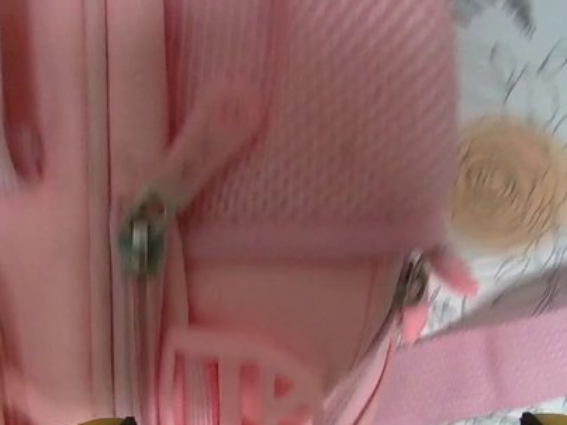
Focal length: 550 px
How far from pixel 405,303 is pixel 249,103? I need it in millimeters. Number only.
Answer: 59
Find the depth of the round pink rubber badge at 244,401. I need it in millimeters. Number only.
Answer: 116
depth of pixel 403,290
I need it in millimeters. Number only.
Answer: 127
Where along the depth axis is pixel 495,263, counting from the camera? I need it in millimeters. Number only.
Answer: 160
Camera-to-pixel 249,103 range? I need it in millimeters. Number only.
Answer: 118
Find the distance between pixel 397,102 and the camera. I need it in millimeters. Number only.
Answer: 112
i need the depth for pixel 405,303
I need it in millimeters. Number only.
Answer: 130
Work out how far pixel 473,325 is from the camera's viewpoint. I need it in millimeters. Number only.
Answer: 159
